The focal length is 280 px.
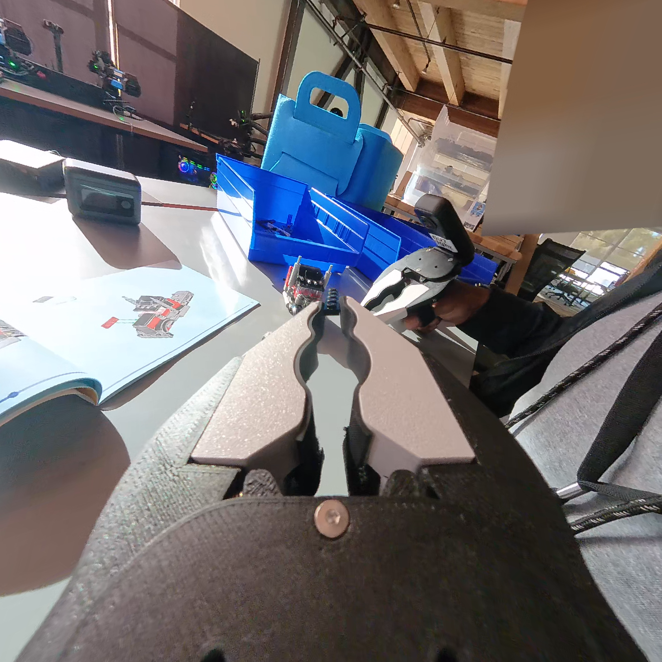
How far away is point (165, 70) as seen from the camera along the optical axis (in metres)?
3.145

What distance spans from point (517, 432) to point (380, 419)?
0.813 feet

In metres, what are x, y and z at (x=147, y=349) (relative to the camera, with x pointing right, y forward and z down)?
(-0.144, 0.219, 0.014)

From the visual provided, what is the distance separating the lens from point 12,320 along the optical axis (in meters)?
0.196

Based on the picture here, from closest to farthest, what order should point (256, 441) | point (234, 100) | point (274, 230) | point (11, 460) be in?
point (256, 441) < point (11, 460) < point (274, 230) < point (234, 100)

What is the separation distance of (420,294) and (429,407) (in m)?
0.295

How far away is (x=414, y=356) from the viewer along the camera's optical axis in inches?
3.73

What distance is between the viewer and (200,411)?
0.247 feet

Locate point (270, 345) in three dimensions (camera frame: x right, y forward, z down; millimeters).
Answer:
(-22, 100, 5)

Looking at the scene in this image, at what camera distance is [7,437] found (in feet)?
0.464

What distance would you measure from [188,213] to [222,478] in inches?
22.74

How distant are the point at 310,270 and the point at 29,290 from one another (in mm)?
251

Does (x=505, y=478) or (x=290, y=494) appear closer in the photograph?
(x=505, y=478)

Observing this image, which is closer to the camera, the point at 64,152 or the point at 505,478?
the point at 505,478

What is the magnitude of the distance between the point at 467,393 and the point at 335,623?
0.062 meters

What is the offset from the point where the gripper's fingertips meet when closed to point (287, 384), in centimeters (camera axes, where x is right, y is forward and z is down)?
(-1.3, -6.9, 3.2)

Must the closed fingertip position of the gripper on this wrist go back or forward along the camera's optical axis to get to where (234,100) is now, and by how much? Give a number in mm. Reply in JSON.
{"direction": "forward", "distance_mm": 3762}

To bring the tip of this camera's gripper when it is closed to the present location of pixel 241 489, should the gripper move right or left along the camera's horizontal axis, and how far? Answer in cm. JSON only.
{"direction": "left", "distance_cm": 2.0}

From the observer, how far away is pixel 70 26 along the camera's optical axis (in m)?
2.462

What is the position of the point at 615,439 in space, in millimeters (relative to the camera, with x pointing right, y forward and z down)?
(174, 170, 66)

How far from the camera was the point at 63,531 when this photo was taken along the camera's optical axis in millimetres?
122

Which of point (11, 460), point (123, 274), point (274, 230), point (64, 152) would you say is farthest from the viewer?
point (64, 152)

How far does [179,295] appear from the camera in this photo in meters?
0.296

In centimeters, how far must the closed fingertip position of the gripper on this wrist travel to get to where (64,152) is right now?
269.9

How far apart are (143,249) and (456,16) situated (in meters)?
6.360

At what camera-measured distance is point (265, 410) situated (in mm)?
76

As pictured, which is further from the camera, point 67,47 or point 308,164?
point 67,47
